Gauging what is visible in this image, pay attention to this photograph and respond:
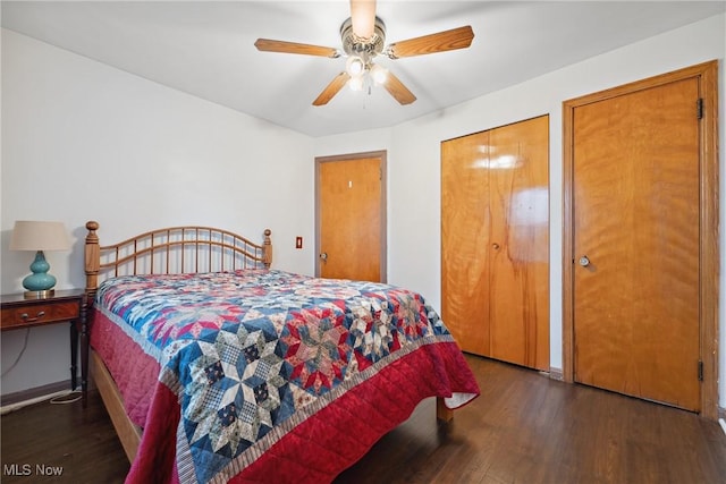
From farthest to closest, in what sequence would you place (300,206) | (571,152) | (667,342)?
(300,206)
(571,152)
(667,342)

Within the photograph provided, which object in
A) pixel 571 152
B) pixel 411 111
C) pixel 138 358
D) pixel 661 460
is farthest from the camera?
pixel 411 111

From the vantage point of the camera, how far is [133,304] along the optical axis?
1.48 meters

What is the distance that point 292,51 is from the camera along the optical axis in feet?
5.60

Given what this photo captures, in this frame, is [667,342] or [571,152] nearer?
[667,342]

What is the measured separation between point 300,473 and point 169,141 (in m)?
2.69

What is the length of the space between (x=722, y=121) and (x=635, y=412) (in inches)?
70.6

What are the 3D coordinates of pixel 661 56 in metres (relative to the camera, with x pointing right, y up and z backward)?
(1.90, 1.19, -1.96)

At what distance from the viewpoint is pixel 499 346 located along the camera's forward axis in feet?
8.91

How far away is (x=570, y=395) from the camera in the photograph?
2129 millimetres

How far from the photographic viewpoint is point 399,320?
160cm

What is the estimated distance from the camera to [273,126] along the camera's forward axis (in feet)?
11.3

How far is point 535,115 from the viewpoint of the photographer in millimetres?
2510

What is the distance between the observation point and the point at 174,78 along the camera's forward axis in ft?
8.21

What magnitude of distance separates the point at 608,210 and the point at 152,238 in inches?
137

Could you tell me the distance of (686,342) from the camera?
1.90m

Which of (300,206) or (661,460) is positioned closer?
(661,460)

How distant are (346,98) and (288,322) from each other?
2.33m

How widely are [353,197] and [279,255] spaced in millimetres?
1085

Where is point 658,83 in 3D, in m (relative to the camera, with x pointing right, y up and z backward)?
(1.89, 1.02, -1.98)

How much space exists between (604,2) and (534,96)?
2.63 ft

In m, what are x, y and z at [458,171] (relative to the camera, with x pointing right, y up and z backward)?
(0.93, 0.68, -2.98)

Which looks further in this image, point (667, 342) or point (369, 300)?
point (667, 342)
